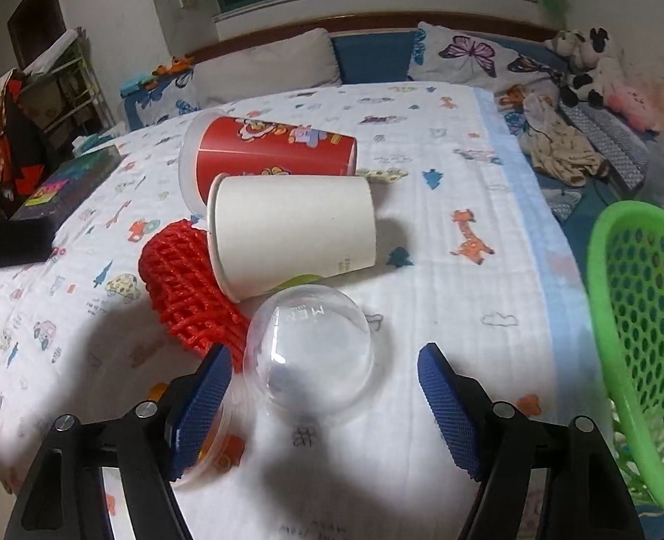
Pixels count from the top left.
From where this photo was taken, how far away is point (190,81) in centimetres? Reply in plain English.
Looking through the camera, point (190,81) is about 107.5 cm away.
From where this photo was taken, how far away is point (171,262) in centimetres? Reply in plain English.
Looking through the camera, point (171,262) is about 14.7 cm away.
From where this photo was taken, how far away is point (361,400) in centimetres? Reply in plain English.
Looking through the camera, point (361,400) is about 13.4 cm away.
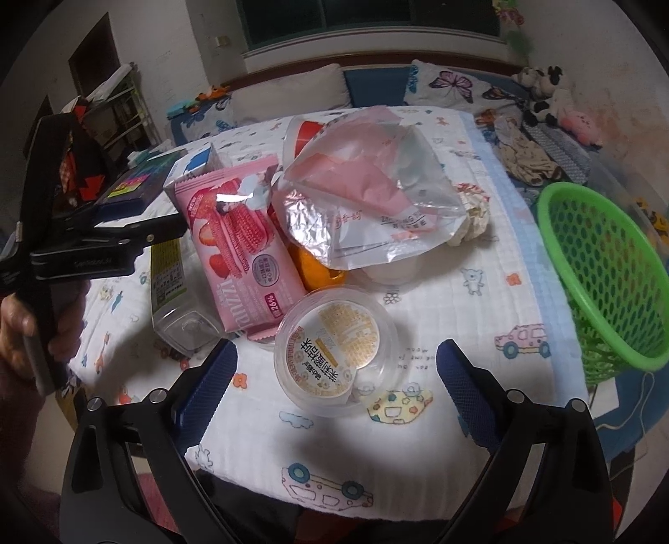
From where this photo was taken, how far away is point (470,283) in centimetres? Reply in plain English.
Looking through the camera, point (470,283) is about 18.3 cm away.
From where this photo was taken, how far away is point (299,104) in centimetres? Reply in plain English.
Looking through the camera, point (299,104) is about 103.5 cm away.
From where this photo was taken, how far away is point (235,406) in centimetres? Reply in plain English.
Looking through the camera, point (235,406) is about 14.8 cm away.
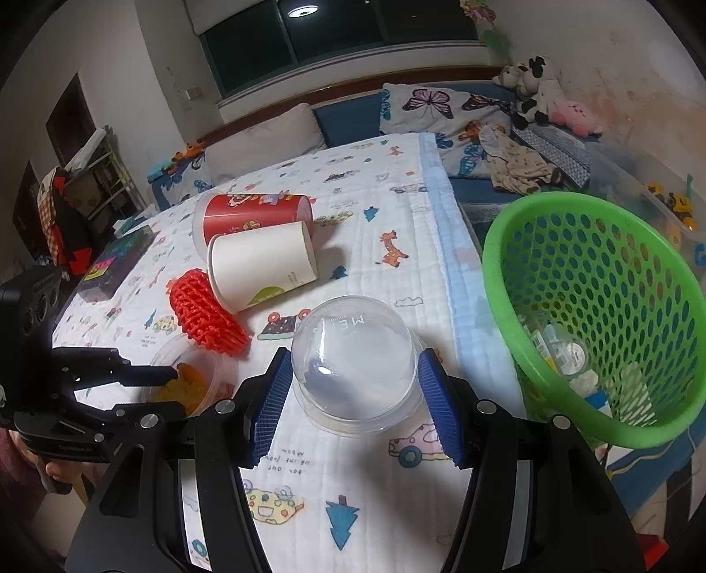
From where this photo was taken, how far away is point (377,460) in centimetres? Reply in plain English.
Looking through the camera, point (377,460) is about 12.5 cm away.
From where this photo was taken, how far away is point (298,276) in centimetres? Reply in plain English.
Looking through the camera, point (298,276) is about 21.5 cm away.
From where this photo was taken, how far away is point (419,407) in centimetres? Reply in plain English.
Looking through the camera, point (419,407) is about 14.2 cm away.
